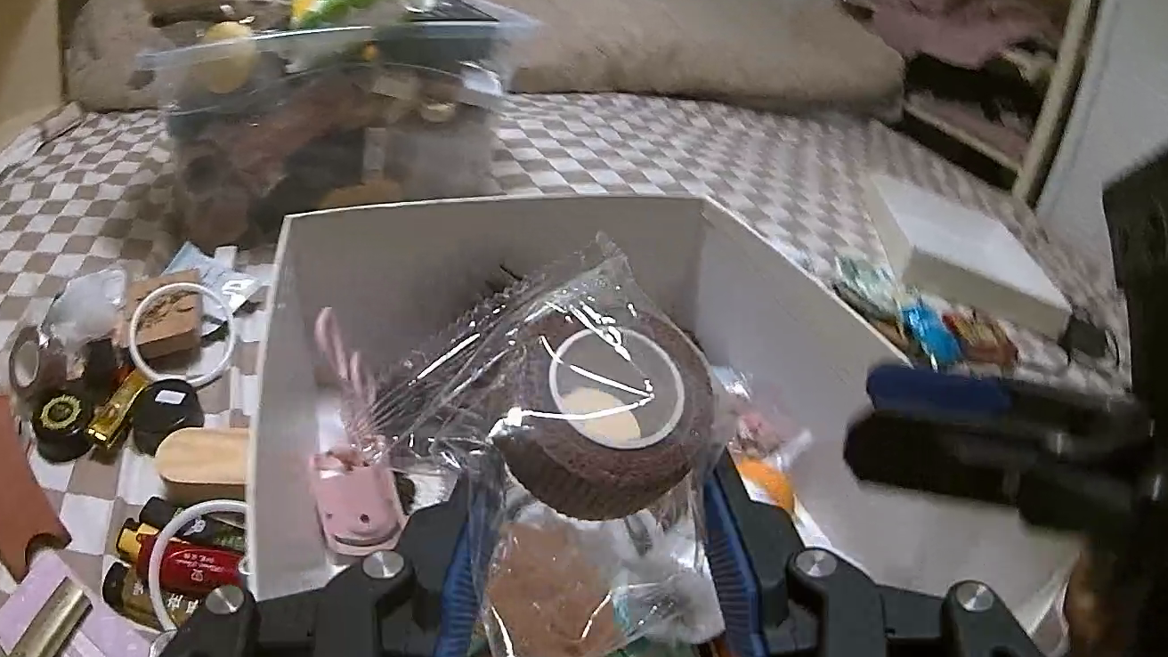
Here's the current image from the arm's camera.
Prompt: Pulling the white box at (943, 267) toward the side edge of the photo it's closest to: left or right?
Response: right

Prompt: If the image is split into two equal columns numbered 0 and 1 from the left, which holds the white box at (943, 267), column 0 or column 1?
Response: column 1

